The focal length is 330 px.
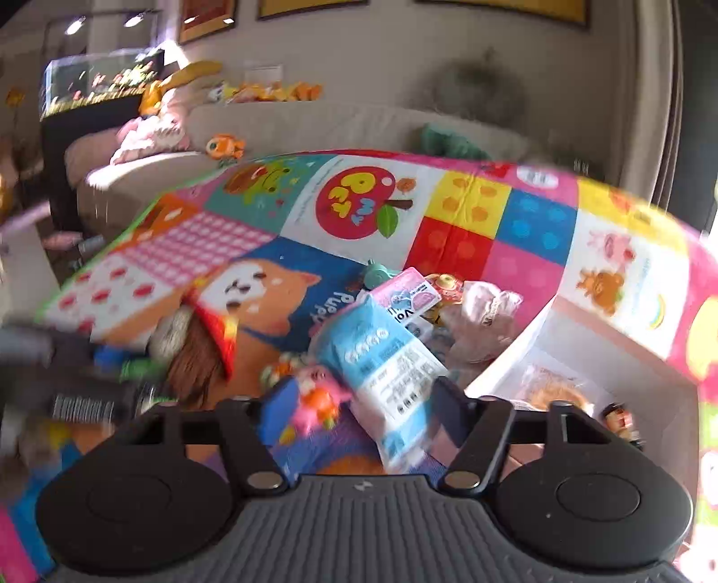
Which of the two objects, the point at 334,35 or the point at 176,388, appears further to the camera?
the point at 334,35

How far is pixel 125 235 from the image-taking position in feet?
1.592

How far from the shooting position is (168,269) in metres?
0.394

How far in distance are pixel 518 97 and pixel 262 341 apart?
1.154m

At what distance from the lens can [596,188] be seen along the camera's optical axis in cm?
42.2

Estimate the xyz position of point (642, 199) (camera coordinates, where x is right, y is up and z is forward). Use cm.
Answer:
(64.0, 23.7, 53.9)

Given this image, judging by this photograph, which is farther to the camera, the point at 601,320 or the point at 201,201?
the point at 201,201

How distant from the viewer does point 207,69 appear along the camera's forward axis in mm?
1430

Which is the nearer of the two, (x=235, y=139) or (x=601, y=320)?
(x=601, y=320)

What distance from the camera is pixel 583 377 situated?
0.290 meters

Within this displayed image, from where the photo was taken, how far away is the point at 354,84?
122.6cm

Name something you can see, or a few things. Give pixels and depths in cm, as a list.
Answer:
- blue packet (382, 358): 22.6 cm

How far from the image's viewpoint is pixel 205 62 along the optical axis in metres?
1.412

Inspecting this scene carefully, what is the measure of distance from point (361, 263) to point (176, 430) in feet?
1.289

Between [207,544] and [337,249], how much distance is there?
0.444 meters

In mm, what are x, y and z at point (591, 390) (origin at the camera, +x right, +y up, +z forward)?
(232, -89, 275)

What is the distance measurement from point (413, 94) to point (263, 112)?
67.6 cm

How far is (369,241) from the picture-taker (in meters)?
0.454
